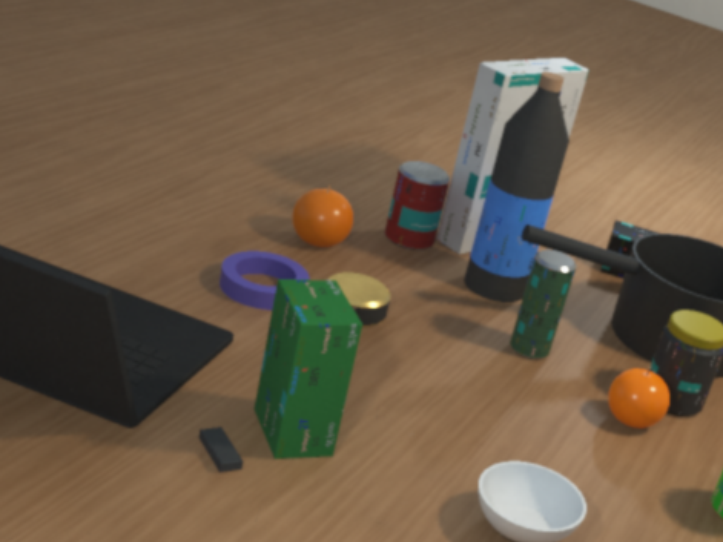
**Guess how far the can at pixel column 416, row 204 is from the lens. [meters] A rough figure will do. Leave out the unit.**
1.7

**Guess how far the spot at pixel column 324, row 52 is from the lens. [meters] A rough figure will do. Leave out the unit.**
2.5

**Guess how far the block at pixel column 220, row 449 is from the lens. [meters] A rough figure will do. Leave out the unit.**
1.2

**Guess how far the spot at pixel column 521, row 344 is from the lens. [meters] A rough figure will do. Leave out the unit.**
1.5

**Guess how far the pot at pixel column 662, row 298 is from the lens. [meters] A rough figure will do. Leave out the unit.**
1.5

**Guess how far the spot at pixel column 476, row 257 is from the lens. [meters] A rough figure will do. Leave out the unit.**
1.6

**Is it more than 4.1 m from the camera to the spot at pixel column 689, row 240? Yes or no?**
No.

